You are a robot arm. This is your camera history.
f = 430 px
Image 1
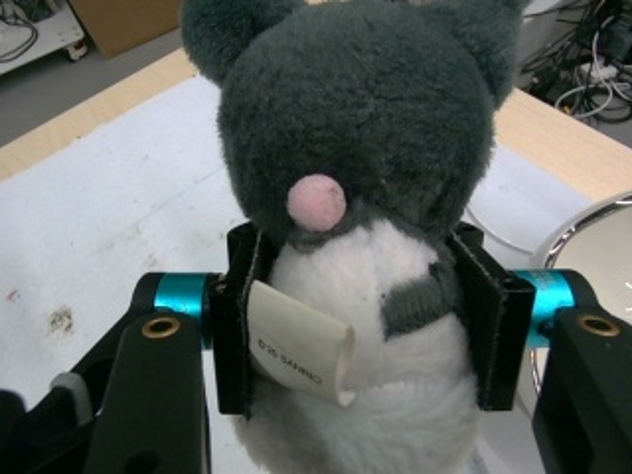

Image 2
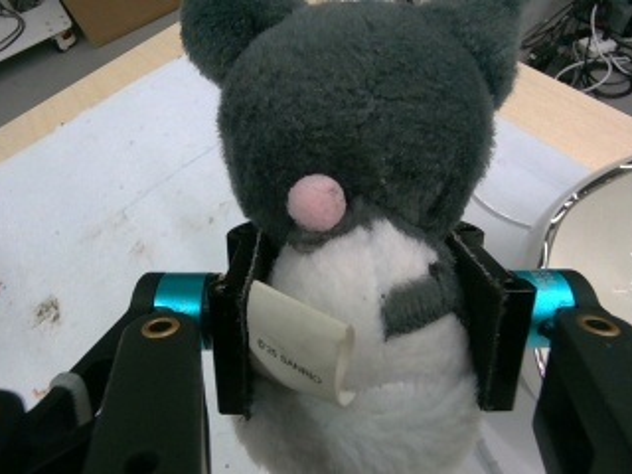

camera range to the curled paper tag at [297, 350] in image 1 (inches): 2.7
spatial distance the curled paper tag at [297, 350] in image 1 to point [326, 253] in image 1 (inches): 0.7
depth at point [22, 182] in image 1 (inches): 14.9
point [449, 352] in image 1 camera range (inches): 3.1
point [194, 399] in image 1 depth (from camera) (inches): 2.1
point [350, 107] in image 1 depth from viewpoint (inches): 2.6
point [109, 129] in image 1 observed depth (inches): 15.9
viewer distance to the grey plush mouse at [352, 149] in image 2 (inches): 2.6
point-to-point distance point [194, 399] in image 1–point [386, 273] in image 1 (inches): 1.4
